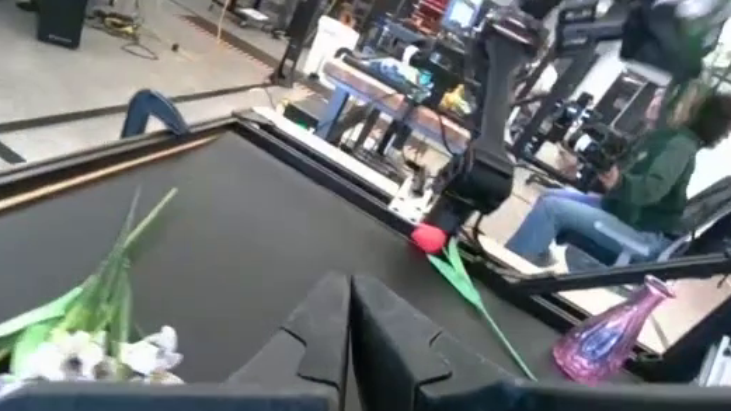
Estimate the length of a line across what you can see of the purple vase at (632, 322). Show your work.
True span ~ 15.1 cm
Edges: (562, 372), (674, 294)
Span in pixels = sqrt((674 - 562)**2 + (372 - 294)**2) = 136 px
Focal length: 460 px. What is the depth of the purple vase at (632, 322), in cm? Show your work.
Distance = focal length * true span / span in pixels = 460 * 15.1 / 136 = 51.1 cm
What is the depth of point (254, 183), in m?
0.62
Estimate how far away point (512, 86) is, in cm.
68.0
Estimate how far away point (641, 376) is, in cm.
62.3
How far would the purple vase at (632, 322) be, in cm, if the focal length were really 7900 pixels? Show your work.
Distance = focal length * true span / span in pixels = 7900 * 15.1 / 136 = 877.1 cm
